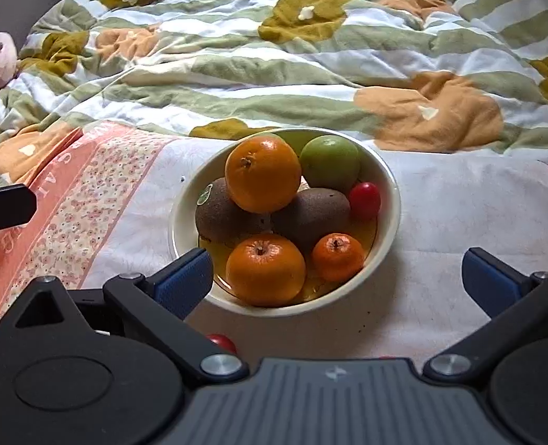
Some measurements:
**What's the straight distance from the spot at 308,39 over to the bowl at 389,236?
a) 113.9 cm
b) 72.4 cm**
b

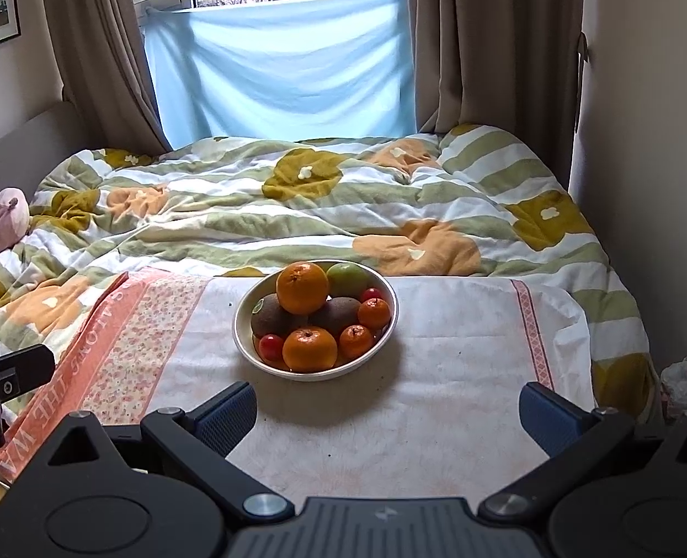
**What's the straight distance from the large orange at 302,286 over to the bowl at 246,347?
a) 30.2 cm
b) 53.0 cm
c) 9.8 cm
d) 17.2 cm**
c

